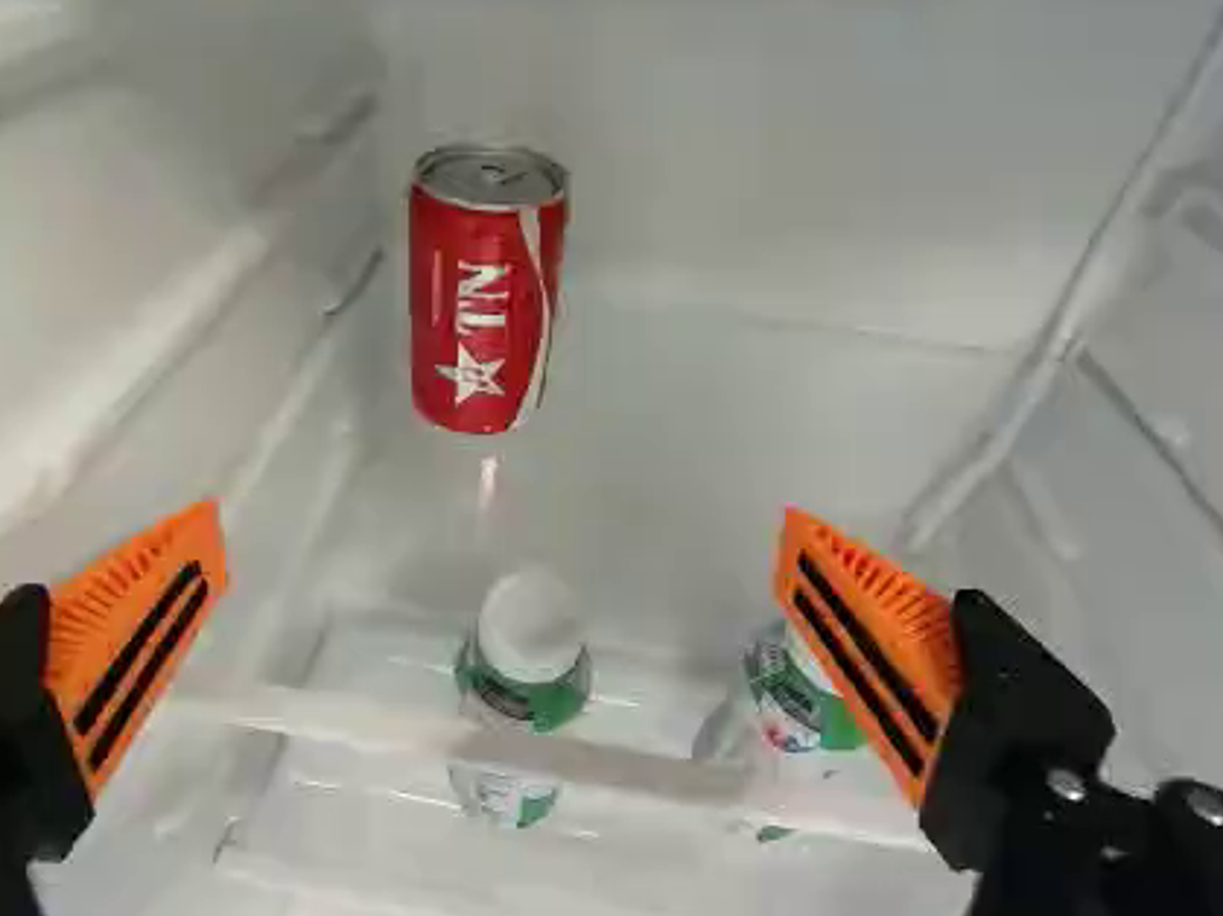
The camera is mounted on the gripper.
camera range to the red can @ (488, 325) (cm): 24.9
the red can @ (488, 325) overall length (cm): 11.0
the red can @ (488, 325) aperture needed (cm): 5.4
